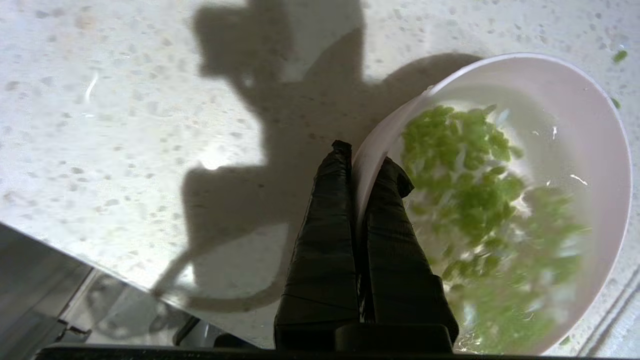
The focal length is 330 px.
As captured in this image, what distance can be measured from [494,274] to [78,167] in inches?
7.67

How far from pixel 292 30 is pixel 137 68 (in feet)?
0.218

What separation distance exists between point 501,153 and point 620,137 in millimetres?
52

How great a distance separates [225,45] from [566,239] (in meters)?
0.189

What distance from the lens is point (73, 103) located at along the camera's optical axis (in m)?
0.127

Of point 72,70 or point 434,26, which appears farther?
point 434,26

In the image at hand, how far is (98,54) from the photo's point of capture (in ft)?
0.413

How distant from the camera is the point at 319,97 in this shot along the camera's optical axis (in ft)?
0.505

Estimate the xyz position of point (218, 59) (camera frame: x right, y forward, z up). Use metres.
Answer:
(-0.044, 0.138, 0.053)

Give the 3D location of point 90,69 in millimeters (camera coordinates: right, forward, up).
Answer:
(-90, 126, 45)

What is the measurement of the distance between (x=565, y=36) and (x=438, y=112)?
103 millimetres

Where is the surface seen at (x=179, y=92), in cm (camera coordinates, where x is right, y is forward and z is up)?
(-6.0, 13.7, 3.9)

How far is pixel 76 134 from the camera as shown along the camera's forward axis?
5.10 inches

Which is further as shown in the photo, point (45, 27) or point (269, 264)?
point (269, 264)

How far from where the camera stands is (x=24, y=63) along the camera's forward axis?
12.0 centimetres

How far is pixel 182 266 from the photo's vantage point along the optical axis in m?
0.153

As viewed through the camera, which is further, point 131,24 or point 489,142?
point 489,142

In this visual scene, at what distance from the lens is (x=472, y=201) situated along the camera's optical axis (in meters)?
0.160

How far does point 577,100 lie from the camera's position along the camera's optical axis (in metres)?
0.146

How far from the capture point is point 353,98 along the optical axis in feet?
0.520

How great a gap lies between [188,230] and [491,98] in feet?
0.507
